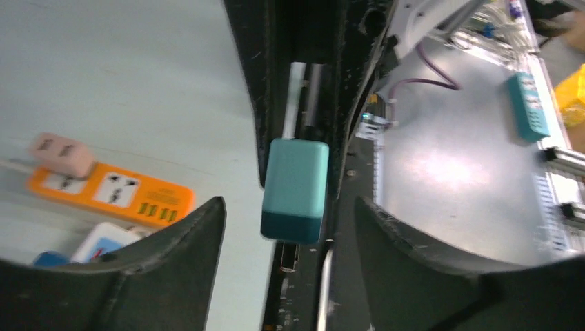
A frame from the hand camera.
Which direction, right or left, would the pinkish-beige plug at [63, 155] travel in this view if relocated farther from the gripper on the same side? left
If someone wrongly assumed the pinkish-beige plug at [63, 155] and the blue cube adapter at [295, 185] were equally far from the camera, would they underestimate or overestimate how big the pinkish-beige plug at [63, 155] is compared with the blue cube adapter at [295, 185]? underestimate
If this photo were printed on clear film and viewed from the back, would the pinkish-beige plug at [63, 155] be on the left or right of the blue cube adapter at [295, 185]? right
Moving the blue cube adapter at [295, 185] and the pinkish-beige plug at [63, 155] only sideways so that one eclipses the other as seen from the camera, which gets eclipsed, the blue cube adapter at [295, 185] or the pinkish-beige plug at [63, 155]? the pinkish-beige plug
